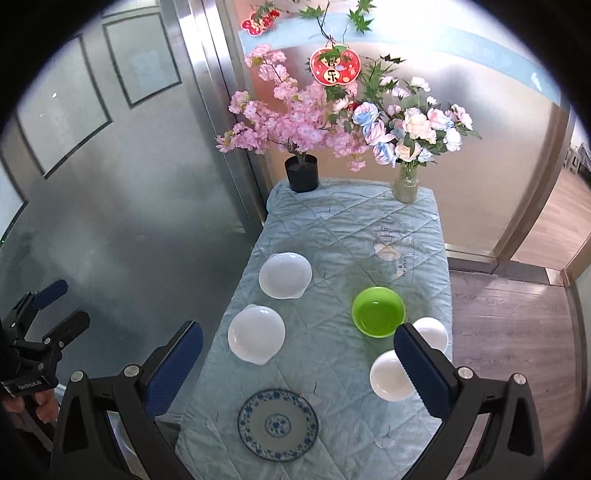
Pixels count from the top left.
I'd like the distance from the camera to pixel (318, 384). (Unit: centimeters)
42.9 cm
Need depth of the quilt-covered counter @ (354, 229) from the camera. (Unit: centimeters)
68.5 cm
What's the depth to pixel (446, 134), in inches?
17.9 in
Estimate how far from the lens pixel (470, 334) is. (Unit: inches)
32.2 in
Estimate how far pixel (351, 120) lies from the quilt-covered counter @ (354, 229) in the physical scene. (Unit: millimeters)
337 mm
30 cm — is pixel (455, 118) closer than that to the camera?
no
